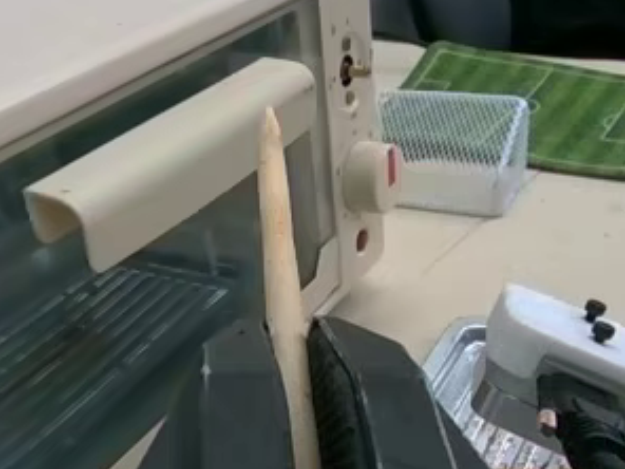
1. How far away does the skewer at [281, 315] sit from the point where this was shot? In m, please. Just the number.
0.102
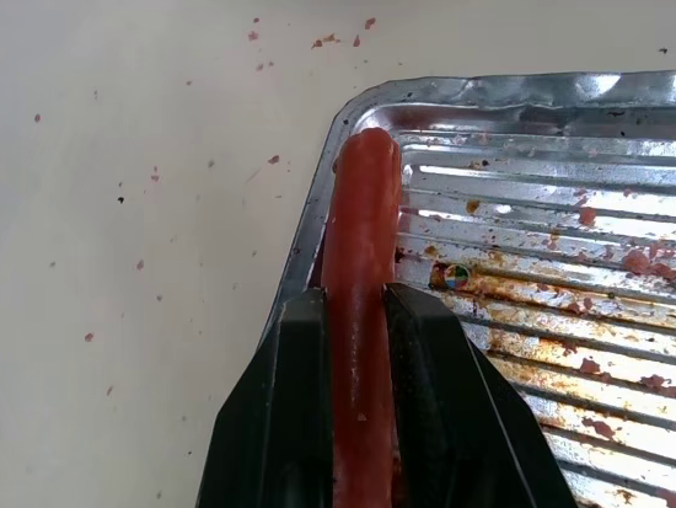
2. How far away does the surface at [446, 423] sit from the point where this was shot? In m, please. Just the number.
0.061
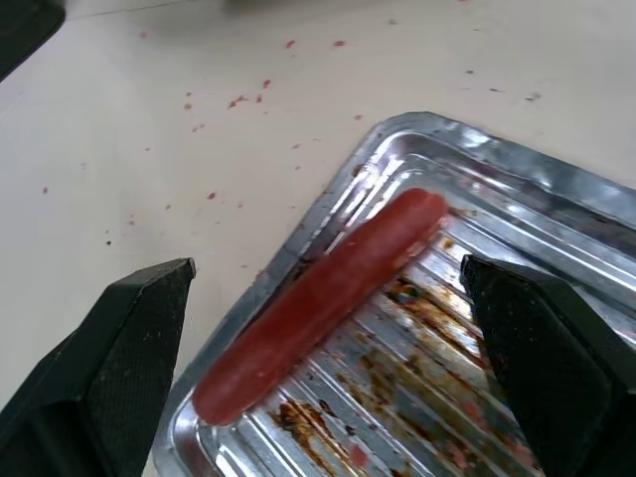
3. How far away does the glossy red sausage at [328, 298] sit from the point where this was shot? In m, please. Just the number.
0.120
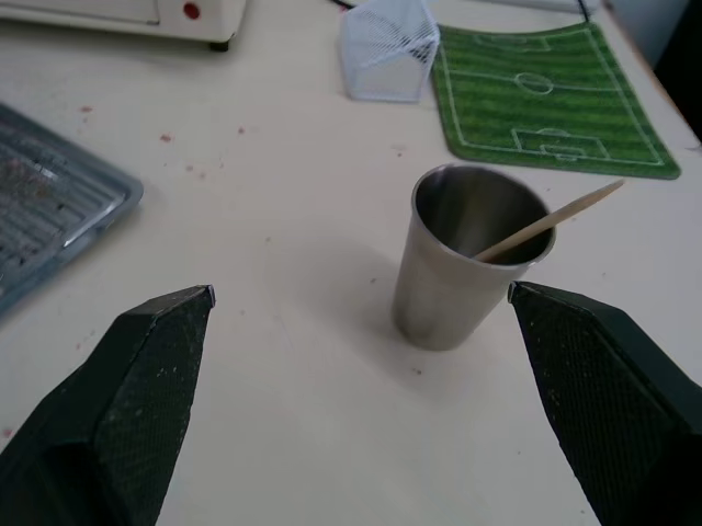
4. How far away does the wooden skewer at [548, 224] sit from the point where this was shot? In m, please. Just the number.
0.192
